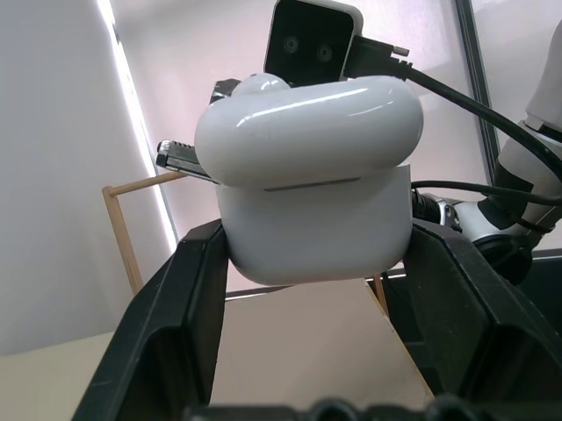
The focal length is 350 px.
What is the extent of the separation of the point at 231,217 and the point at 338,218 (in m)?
0.027

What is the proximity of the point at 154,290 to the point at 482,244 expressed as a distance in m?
0.289

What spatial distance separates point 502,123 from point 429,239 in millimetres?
175

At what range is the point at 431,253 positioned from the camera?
0.262 feet

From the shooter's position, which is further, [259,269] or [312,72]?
[312,72]

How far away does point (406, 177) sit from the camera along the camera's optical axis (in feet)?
0.277

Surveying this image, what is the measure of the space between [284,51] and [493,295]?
0.484 feet

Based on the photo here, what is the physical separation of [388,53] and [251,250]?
0.142m

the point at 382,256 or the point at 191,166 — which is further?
the point at 191,166

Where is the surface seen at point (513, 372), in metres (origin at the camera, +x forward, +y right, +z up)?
(0.062, 0.043, -0.029)

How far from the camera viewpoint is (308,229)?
0.088 meters

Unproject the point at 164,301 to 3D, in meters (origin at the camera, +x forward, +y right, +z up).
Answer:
(0.064, -0.021, -0.017)

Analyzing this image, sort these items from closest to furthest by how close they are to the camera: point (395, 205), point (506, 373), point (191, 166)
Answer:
point (506, 373) < point (395, 205) < point (191, 166)

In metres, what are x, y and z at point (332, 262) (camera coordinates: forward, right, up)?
(0.091, 0.014, -0.013)

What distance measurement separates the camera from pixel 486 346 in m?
0.061

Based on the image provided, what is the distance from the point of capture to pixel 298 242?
90 mm

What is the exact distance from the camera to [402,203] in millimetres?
86

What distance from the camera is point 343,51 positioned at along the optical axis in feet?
0.557

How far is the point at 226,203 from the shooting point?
0.088 meters

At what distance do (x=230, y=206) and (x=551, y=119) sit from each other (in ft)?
0.854

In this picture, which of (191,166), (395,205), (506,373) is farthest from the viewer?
(191,166)

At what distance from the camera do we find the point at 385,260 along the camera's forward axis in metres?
0.089
